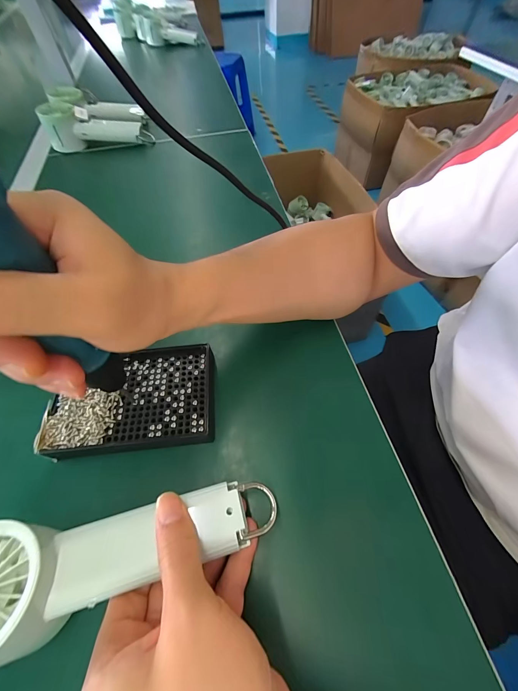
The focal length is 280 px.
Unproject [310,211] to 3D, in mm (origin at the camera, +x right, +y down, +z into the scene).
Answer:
(236, -629, 1277)

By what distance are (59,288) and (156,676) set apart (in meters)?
0.163

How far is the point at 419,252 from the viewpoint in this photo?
237 millimetres

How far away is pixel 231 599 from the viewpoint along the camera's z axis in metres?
0.188

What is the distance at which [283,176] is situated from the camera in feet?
3.749

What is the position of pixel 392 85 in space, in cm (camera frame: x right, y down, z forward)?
(78.6, -154.6, 157.8)

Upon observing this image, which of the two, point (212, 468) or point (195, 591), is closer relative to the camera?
point (195, 591)

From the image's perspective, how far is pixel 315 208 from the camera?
1.261m

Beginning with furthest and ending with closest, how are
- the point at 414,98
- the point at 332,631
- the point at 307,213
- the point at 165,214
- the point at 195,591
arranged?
1. the point at 414,98
2. the point at 307,213
3. the point at 165,214
4. the point at 332,631
5. the point at 195,591

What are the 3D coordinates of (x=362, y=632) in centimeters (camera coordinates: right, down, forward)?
(8.4, 22.9, 23.7)

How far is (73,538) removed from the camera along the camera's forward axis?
7.15 inches

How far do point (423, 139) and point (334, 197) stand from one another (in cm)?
62.4

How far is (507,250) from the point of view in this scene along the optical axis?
205mm

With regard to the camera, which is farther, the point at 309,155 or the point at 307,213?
the point at 307,213

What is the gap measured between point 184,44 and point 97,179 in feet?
2.510

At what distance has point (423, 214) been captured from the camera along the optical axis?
0.227m

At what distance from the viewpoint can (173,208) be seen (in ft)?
2.479

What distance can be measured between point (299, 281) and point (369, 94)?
194.8cm

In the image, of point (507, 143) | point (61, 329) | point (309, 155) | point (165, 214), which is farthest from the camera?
point (309, 155)

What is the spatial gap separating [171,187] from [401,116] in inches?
57.19

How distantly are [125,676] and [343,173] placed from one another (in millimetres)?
1401

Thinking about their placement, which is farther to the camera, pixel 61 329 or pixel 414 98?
pixel 414 98

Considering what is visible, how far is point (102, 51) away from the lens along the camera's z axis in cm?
11.5
